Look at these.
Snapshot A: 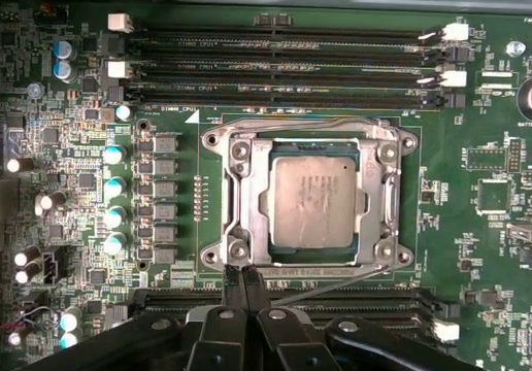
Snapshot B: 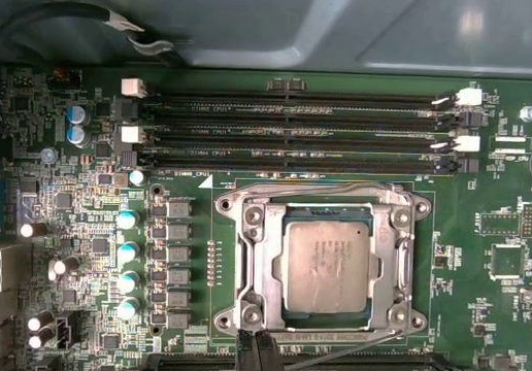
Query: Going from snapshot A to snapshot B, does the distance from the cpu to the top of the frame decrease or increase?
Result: Increase
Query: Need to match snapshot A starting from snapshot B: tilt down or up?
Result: Down
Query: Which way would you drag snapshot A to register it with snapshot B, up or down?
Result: Down
